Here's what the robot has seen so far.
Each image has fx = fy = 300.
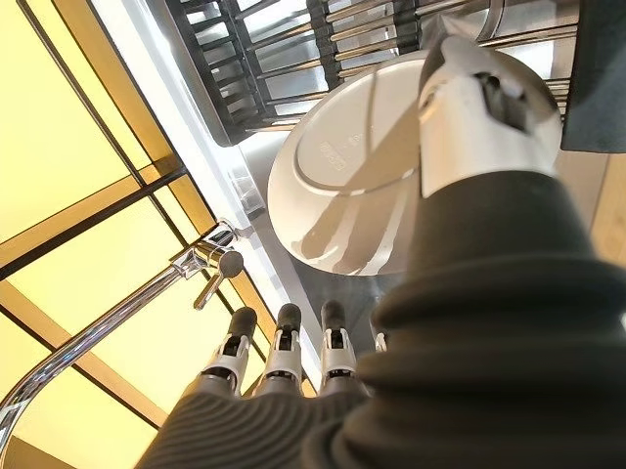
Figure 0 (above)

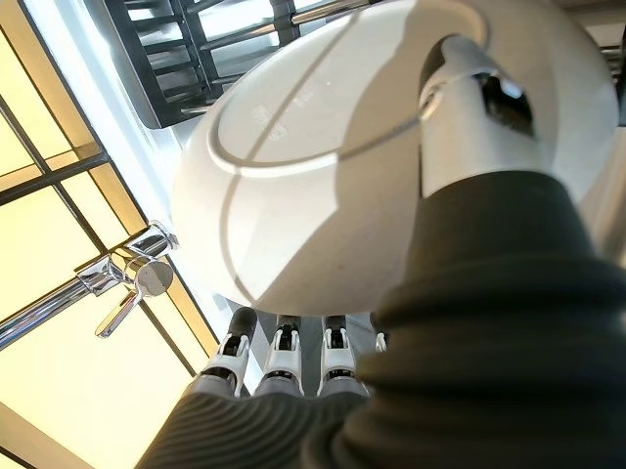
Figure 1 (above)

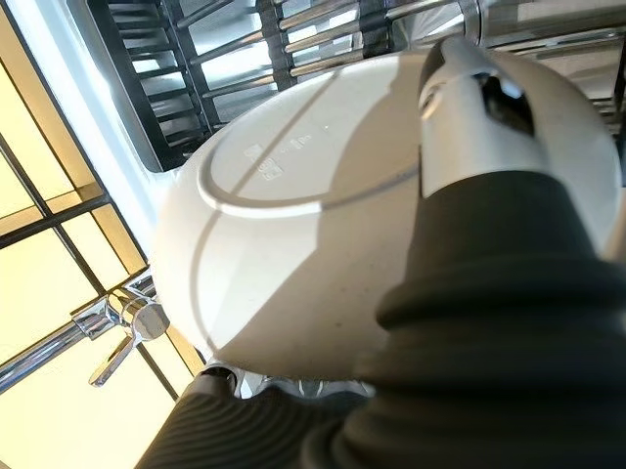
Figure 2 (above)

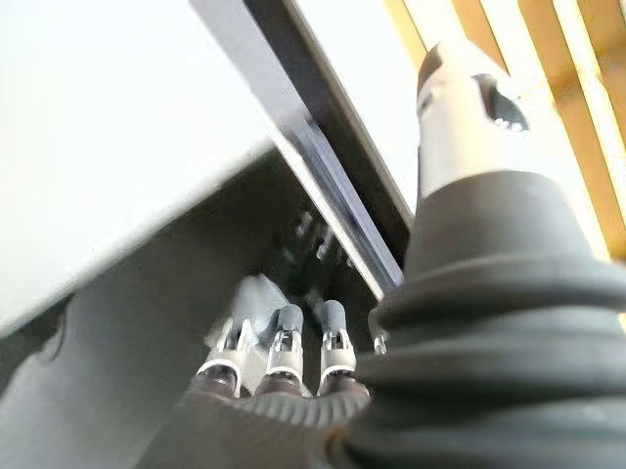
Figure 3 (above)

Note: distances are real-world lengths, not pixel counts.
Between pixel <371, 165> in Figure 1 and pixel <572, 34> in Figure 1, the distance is 77 mm.
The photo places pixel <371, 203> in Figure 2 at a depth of 91 mm.
